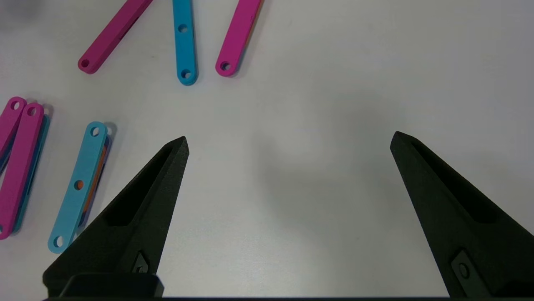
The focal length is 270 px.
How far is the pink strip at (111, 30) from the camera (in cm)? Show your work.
Real span ~ 2.0 cm
Endpoints: (106, 26), (121, 39)
Span in the image = sqrt((121 - 106)**2 + (39 - 26)**2) = 20 px
Depth = focal length * real span / span in the image = 270 * 2.0 / 20 = 27.0 cm
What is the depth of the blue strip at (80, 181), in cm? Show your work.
Real span ~ 11.7 cm
Endpoints: (56, 252), (101, 122)
Span in the image = sqrt((101 - 56)**2 + (252 - 122)**2) = 138 px
Depth = focal length * real span / span in the image = 270 * 11.7 / 138 = 22.9 cm
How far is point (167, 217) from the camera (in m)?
0.104
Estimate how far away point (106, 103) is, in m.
0.268
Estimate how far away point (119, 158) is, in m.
0.254
